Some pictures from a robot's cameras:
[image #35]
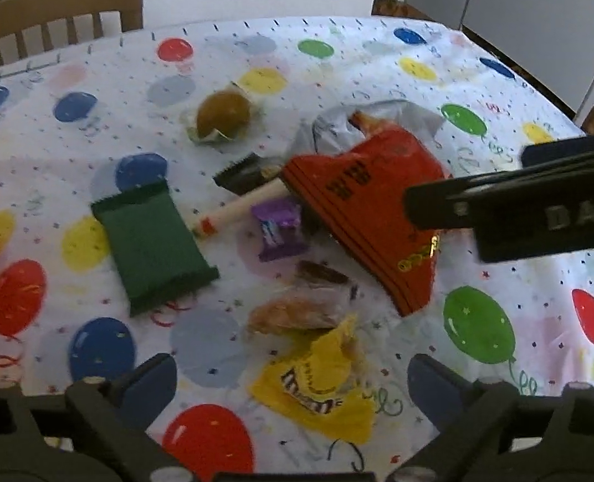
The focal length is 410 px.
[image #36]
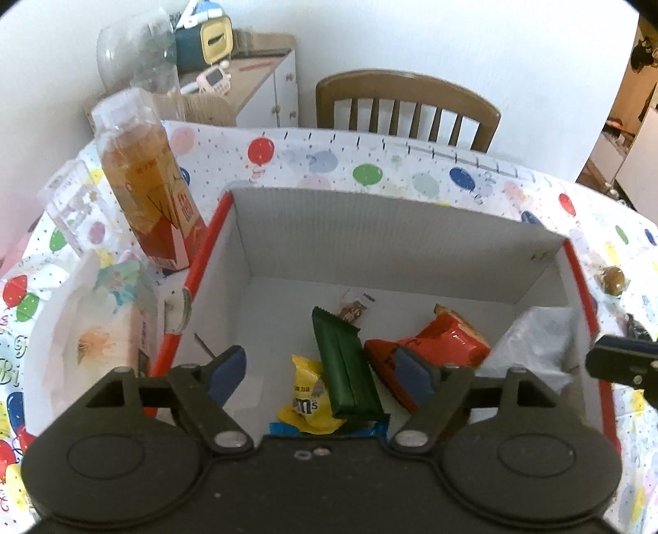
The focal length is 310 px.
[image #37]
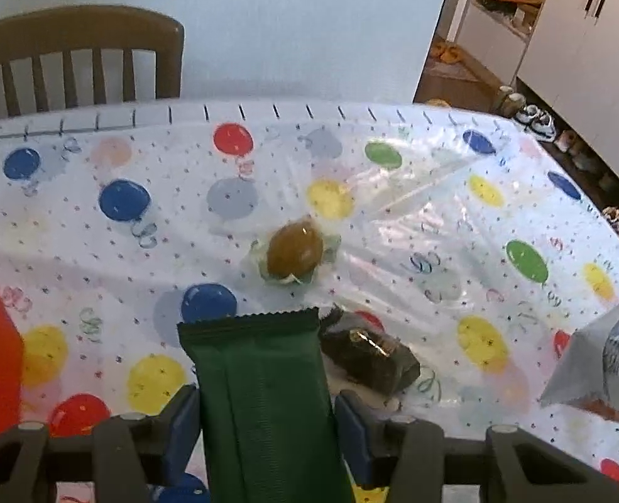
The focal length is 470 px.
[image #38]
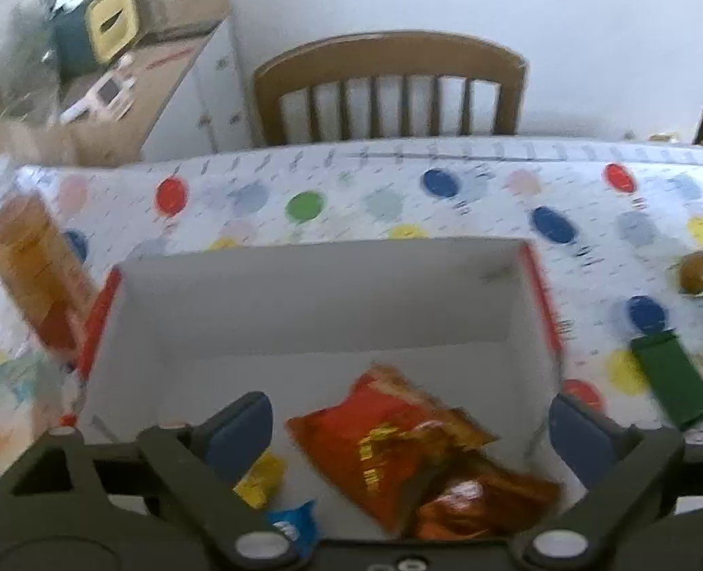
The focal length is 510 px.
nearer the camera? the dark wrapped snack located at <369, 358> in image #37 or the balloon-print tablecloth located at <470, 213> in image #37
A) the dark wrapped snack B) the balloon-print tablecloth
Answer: A
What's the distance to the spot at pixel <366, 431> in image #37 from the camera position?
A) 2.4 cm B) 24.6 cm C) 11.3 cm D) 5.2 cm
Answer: C
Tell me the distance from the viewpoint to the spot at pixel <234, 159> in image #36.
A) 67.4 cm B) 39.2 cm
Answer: B
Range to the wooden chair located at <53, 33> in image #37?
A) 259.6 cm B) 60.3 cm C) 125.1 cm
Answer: B
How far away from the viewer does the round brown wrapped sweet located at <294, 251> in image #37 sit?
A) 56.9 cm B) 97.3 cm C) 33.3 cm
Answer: C
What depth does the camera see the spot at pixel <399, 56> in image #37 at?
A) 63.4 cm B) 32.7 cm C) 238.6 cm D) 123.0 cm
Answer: D
